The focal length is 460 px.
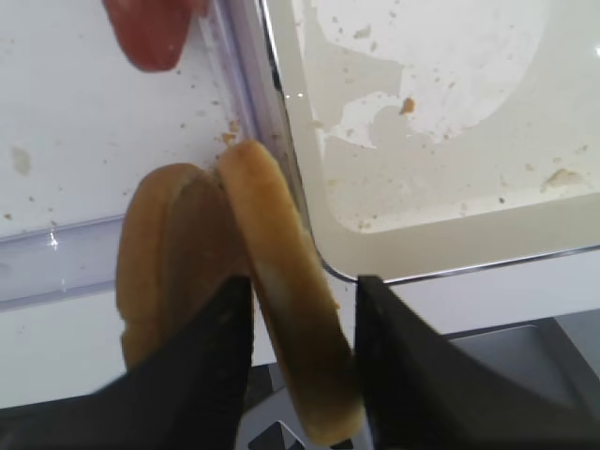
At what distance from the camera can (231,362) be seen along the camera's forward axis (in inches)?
3.64

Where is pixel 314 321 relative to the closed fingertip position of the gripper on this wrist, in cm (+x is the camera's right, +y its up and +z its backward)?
(0.2, 0.1, 1.7)

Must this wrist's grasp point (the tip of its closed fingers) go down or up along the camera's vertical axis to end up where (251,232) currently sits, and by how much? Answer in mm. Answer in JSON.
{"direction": "up", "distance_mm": 21}

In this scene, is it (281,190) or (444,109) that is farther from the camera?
(444,109)

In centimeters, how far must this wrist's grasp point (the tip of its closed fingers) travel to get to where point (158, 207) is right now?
4.8

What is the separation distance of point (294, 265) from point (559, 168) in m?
0.142

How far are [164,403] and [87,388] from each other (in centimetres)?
21.2

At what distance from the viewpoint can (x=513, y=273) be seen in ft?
0.720

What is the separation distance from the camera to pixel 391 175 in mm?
189

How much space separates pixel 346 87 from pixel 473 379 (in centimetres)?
12.3

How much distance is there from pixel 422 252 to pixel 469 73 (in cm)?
7.2

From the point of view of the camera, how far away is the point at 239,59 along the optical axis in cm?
16.7

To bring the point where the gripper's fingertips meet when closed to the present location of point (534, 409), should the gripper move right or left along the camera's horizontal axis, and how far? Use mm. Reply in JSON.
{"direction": "right", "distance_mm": 29}

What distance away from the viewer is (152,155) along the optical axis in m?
0.182

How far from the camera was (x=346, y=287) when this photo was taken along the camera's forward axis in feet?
0.722

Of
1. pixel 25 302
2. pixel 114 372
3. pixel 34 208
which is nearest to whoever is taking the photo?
pixel 34 208

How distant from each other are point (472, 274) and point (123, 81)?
0.569 ft

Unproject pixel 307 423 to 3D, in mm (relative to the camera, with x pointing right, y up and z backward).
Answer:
(2, -53, -112)

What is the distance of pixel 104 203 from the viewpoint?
19.1 cm

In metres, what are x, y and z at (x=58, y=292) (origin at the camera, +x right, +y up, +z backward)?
(-0.110, -0.041, -0.211)

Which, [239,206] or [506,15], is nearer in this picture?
[239,206]

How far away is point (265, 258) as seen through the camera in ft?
0.343

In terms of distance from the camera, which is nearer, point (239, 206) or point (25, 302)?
point (239, 206)

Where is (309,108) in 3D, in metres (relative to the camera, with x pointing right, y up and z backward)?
(0.003, 0.036, -0.173)

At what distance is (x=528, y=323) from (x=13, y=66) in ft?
1.529

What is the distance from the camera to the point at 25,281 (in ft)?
0.679

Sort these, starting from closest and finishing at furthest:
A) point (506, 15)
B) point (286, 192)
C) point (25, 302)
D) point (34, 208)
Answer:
point (286, 192) → point (506, 15) → point (34, 208) → point (25, 302)
